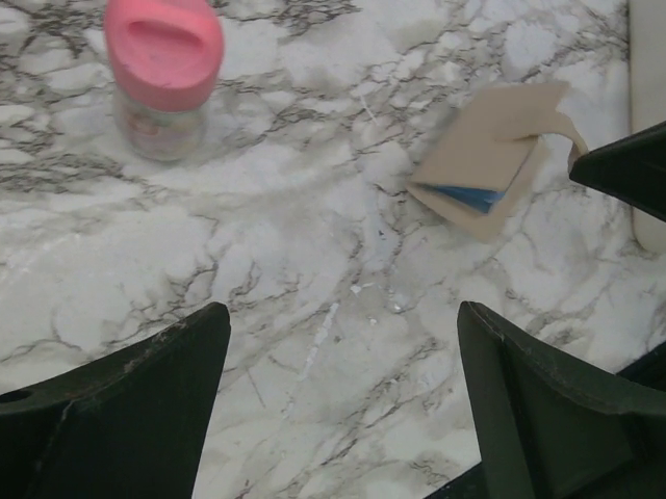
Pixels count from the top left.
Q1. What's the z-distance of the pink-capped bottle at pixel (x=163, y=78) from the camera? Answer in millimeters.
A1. 171

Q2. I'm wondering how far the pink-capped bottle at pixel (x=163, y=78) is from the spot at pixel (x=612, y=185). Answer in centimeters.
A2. 23.4

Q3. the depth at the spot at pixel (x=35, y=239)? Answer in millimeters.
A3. 260

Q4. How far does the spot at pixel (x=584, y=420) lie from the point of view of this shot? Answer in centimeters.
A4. 6.4

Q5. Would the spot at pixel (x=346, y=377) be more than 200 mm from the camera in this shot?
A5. yes

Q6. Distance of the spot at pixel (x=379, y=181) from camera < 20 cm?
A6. no

